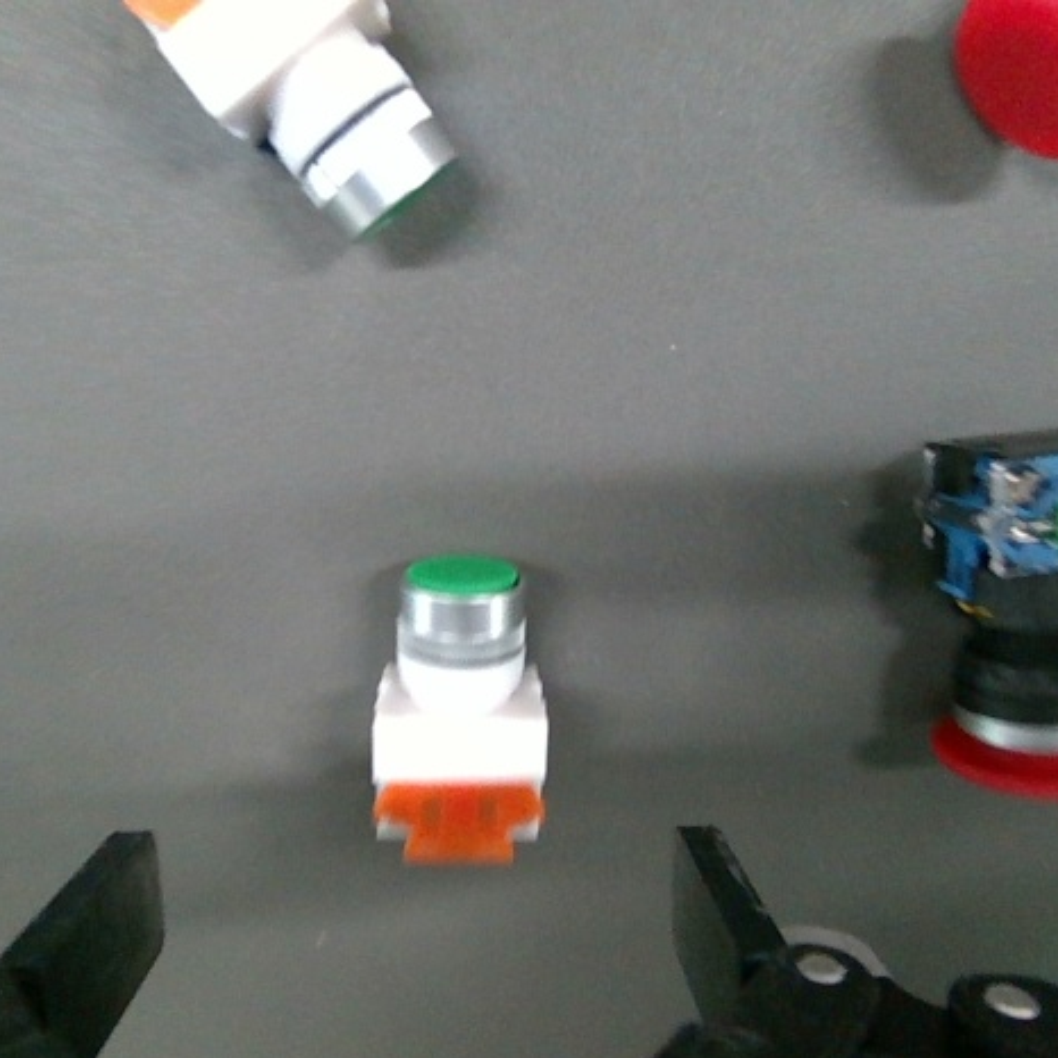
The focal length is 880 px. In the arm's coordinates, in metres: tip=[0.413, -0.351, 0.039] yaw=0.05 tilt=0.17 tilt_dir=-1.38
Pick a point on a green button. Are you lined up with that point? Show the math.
Green button: at (459, 577)
Spot straight below the gripper: (423, 823)
Offset right in the picture ≈ 0.010 m
Offset up in the picture ≈ 0.051 m
Picture right, in the arm's axes = (cos(yaw), sin(yaw)) = (cos(0.05), sin(0.05)) = (0.999, 0.050)
Picture up, in the arm's axes = (-sin(yaw), cos(yaw)) = (-0.050, 0.999)
Move = offset right × picture right + offset up × picture up = 0.010 × (0.999, 0.050) + 0.051 × (-0.050, 0.999) = (0.007, 0.051) m
Target = tip + move = (0.413, -0.351) + (0.007, 0.051) = (0.420, -0.300) m
Distance to move = √(0.007² + 0.051²) = 0.051 m
Lined up (within 0.02 m)? 0.051 ≥ 0.02, so no
